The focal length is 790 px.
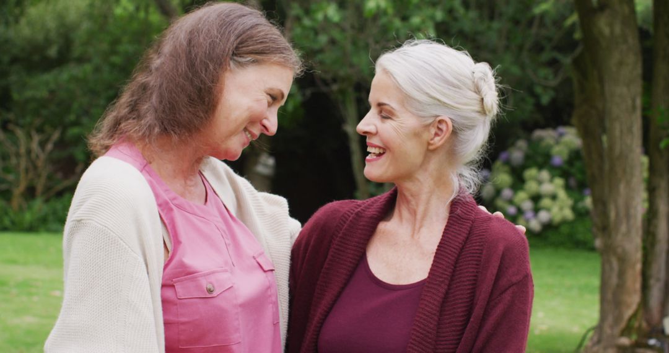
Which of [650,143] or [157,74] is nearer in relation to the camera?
[157,74]

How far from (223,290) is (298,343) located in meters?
0.62

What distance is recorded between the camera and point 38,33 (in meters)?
16.7

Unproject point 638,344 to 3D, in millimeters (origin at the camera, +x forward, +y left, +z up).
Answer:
(5559, -2136, -1176)

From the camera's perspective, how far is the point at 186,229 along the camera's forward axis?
6.72 feet

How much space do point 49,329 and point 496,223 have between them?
464 cm

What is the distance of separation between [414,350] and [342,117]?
37.0 ft

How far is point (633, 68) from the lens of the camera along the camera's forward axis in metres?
5.15

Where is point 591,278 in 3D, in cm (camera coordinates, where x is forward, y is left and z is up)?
(969, -314, -125)

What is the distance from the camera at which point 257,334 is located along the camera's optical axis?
2188 millimetres

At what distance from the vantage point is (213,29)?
207 cm

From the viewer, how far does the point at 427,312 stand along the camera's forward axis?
2.29m

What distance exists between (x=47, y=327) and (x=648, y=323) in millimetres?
4425

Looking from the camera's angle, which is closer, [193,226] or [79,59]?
[193,226]

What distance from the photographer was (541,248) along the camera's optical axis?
12844 millimetres

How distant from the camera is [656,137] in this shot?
18.2ft

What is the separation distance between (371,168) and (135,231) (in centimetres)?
87

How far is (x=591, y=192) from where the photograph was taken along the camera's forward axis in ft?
18.6

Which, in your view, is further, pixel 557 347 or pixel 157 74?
pixel 557 347

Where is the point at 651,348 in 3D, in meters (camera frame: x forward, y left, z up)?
(5.52, -2.21, -1.20)

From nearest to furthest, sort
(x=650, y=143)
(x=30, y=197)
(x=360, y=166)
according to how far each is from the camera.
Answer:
(x=650, y=143) → (x=360, y=166) → (x=30, y=197)

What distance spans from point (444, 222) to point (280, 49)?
2.61 feet

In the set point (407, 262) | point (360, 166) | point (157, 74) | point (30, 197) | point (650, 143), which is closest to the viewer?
point (157, 74)
